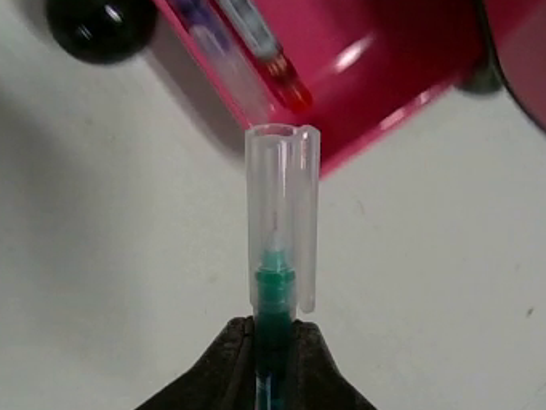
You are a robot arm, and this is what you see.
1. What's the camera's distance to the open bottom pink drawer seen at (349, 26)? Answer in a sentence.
The camera sees the open bottom pink drawer seen at (349, 26) at a depth of 232 mm.
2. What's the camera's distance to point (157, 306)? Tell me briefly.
The camera sees point (157, 306) at a depth of 269 mm.
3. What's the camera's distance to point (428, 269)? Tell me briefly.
The camera sees point (428, 269) at a depth of 344 mm.
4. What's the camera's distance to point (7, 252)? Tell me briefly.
The camera sees point (7, 252) at a depth of 226 mm.
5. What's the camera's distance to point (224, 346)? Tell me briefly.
The camera sees point (224, 346) at a depth of 122 mm.
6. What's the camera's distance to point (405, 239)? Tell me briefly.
The camera sees point (405, 239) at a depth of 322 mm.
